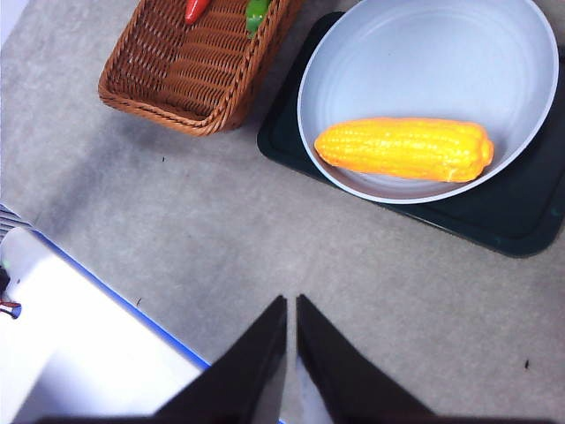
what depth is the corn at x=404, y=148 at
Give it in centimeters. About 28.9 centimeters from the camera.
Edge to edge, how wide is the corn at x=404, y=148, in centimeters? Just about 4.6 centimeters.
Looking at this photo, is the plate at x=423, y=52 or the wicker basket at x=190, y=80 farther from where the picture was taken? Farther: the wicker basket
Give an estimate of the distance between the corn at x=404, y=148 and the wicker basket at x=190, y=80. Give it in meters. ~0.273 meters
